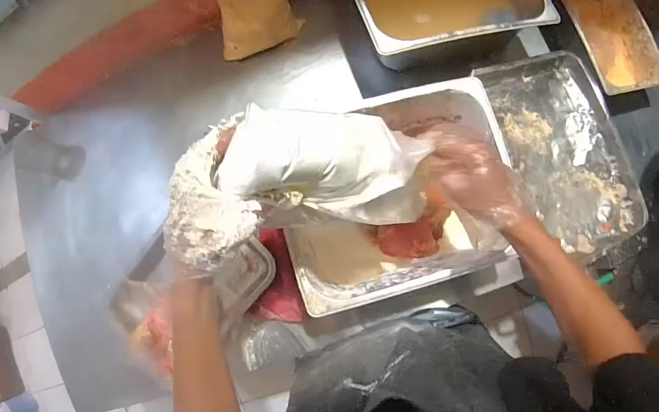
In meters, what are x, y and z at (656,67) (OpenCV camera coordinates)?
(0.845, -0.416, 0.751)

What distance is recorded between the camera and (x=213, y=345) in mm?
370

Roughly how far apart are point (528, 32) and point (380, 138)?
0.535 m

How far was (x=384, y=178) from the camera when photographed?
39.7 centimetres

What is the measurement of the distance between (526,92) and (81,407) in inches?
43.35

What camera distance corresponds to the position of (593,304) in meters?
0.329

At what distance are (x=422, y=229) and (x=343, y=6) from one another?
448 millimetres

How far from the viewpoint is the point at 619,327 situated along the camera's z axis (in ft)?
1.059

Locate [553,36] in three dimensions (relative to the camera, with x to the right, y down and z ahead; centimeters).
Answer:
(53.5, -44.5, 81.5)

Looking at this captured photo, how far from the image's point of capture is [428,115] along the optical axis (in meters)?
0.637

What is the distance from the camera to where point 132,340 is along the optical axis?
61.7cm

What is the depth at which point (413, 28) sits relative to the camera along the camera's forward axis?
66.9 centimetres

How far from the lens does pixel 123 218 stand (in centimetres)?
70.6

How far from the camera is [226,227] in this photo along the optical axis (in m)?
0.334

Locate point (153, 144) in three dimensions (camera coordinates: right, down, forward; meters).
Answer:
(-0.349, -0.129, 0.730)

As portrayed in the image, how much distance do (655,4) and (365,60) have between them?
3.402 ft
